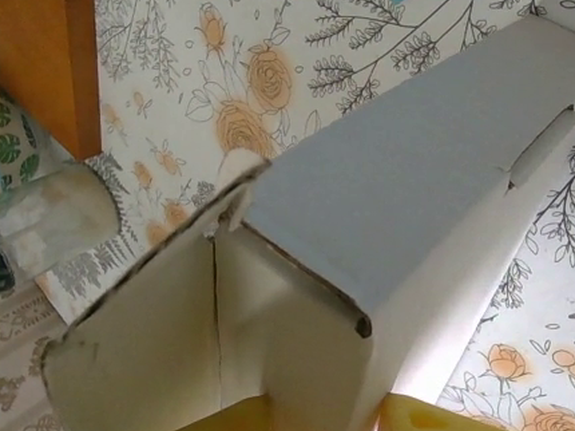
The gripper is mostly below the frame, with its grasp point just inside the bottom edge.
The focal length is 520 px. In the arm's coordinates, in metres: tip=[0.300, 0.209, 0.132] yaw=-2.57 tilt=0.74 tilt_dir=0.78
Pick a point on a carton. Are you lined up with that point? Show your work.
Carton: at (427, 159)
Where the gripper would land, going straight down: (330, 425)
Error right in the picture ≈ -0.001 m
Error up in the picture ≈ 0.041 m
Picture right, in the arm's axes = (cos(yaw), sin(yaw)) = (cos(-2.57), sin(-2.57)) = (-0.841, -0.541)
Picture up, in the arm's axes = (-sin(yaw), cos(yaw)) = (0.541, -0.841)
Move = error right × picture right + error up × picture up = -0.001 × (-0.841, -0.541) + 0.041 × (0.541, -0.841) = (0.023, -0.034) m
Goal = tip + move = (0.300, 0.209) + (0.023, -0.034) = (0.323, 0.175) m
Length of the move = √(0.023² + (-0.034)²) = 0.041 m
Lined up (within 0.02 m)? 0.041 ≥ 0.02, so no
